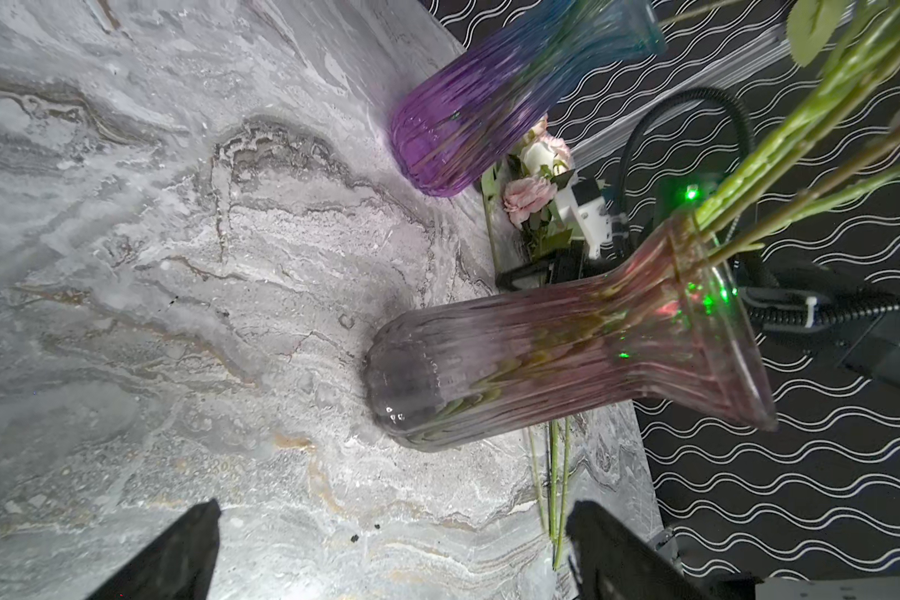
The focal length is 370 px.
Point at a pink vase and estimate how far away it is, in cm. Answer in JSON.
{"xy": [479, 368], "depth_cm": 21.9}
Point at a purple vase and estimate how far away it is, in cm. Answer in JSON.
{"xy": [471, 112], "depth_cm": 34.1}
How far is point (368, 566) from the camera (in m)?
0.243
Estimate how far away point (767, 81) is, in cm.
65.0
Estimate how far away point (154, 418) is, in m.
0.188
